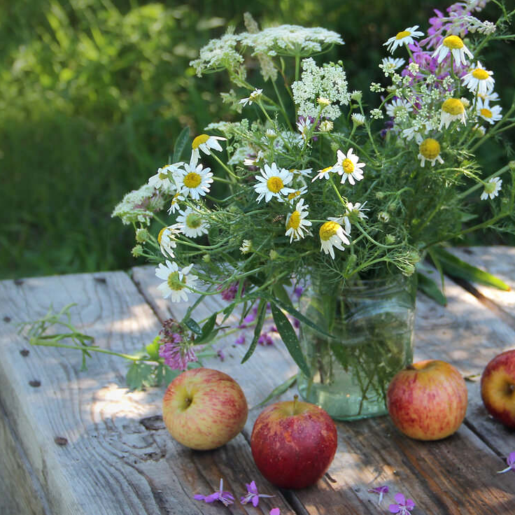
**Question:** How far is it from the green leaf located at (292, 312) over to the glass jar located at (356, 343) (centimetres)? Leave out the unit.
**Answer:** 10.2

**Question:** Test: the red apple located at (294, 443) width greater than 3 cm? Answer yes or no.
**Answer:** Yes.

**Question:** Hey, how wide's the glass jar (centimetres)? Leave out the unit.
**Answer:** 10.1

**Question:** Distance from the bouquet of wildflowers located at (362, 153) to the red apple located at (294, 443) (centimetres)? Leave out the unit.
**Answer:** 24.1

**Question:** From where this photo was taken, how far away is the red apple located at (294, 443) (centimetres)? Leave out the unit.
**Answer:** 102.3

